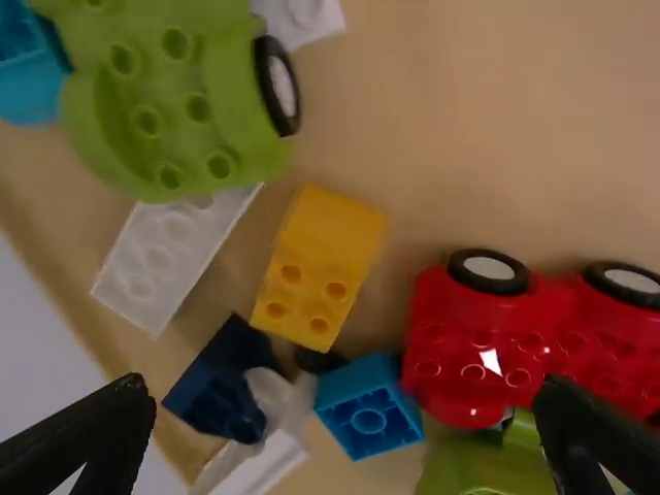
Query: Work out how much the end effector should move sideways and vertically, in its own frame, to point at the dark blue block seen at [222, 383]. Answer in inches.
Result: left by 1.7in / down by 1.4in
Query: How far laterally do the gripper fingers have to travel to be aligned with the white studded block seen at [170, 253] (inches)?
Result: left by 2.5in
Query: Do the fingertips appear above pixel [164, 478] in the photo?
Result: yes
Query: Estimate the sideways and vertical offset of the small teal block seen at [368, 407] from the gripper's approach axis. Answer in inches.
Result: right by 0.4in / down by 1.8in
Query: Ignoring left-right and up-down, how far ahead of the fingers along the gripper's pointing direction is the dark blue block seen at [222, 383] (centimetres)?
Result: about 4.2cm
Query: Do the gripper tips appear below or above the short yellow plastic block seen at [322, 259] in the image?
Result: below
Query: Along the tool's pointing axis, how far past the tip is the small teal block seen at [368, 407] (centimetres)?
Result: about 3.8cm
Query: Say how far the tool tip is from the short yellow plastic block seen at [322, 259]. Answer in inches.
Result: about 2.0in
